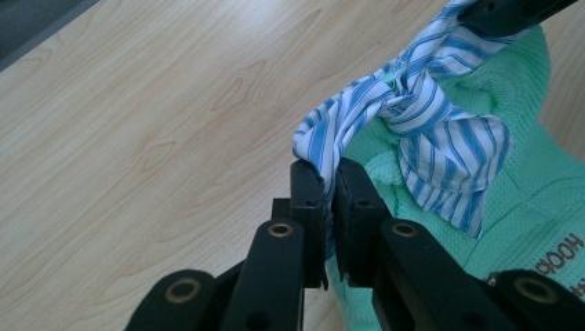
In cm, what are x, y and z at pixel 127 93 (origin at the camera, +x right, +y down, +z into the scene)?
(-14.0, -6.2, 25.3)

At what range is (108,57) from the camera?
0.270m

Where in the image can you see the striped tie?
(420, 116)

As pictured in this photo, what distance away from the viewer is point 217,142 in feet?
0.743

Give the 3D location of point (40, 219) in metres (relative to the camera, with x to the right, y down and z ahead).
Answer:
(-0.184, 0.040, 0.217)

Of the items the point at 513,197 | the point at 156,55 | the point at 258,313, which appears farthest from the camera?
the point at 156,55

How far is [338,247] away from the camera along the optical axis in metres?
0.085

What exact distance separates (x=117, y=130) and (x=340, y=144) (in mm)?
217

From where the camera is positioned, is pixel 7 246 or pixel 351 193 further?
pixel 7 246

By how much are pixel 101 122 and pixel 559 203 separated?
0.326 meters

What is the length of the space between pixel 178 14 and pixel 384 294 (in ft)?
0.992

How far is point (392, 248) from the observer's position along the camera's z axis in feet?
0.207

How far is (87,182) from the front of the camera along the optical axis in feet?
0.738

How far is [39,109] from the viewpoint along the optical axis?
0.256 metres

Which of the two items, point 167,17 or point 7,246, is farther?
point 167,17

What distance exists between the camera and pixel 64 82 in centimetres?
26.4

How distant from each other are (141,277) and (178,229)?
1.49 inches

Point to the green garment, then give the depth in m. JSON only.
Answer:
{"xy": [545, 181], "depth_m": 0.181}

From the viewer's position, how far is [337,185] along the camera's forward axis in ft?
0.301
